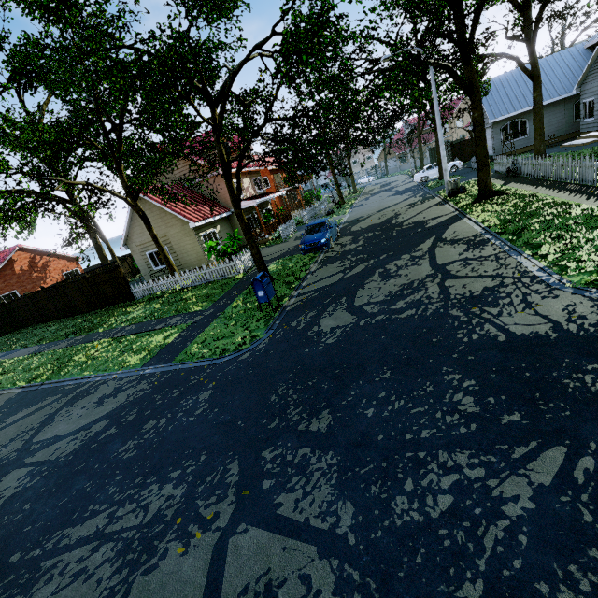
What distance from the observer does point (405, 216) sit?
1800 centimetres

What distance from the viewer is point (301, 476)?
13.2 ft

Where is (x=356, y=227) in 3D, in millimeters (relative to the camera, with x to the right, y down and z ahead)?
(3787, -4710, 19703)

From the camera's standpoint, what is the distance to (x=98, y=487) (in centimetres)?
506

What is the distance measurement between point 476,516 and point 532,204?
42.4 ft

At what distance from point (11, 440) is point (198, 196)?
19956 mm

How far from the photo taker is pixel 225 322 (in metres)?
10.3

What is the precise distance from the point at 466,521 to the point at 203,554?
2935 millimetres

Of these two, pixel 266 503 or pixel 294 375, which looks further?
pixel 294 375

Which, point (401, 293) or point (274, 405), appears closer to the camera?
point (274, 405)

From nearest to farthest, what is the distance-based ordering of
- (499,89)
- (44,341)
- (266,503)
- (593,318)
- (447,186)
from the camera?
1. (266,503)
2. (593,318)
3. (44,341)
4. (447,186)
5. (499,89)

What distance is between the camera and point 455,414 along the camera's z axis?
4.15 meters

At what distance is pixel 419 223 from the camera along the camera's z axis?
596 inches

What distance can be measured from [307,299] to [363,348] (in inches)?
162

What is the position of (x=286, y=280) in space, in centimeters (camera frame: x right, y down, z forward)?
(-54, -77, 1270)

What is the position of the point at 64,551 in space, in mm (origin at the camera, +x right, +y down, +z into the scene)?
(-3236, 3480, 4117)

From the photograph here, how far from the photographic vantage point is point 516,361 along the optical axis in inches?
185

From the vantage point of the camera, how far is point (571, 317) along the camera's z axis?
5.22m

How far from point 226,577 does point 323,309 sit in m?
6.52

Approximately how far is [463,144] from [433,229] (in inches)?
1057

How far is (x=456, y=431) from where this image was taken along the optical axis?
12.8 feet

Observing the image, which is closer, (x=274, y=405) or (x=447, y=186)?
(x=274, y=405)

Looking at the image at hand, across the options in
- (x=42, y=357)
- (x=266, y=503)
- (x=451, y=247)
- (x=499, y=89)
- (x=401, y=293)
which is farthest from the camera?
(x=499, y=89)
